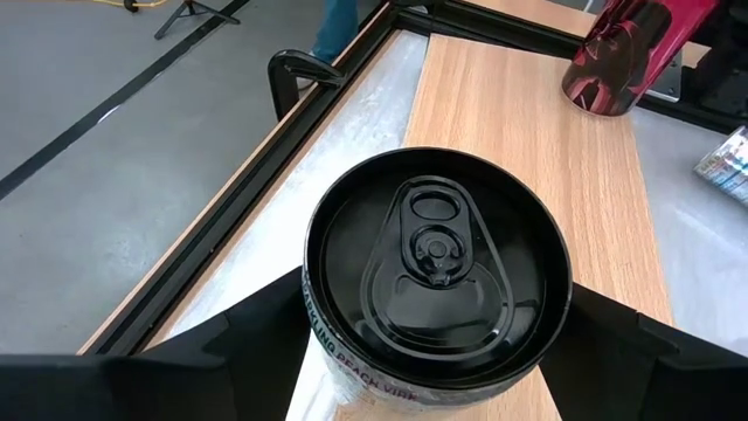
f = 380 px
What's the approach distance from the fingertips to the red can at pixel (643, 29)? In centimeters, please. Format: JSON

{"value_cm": 20.0}

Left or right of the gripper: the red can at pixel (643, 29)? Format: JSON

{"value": "right"}

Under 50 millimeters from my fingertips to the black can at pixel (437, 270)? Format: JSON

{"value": true}

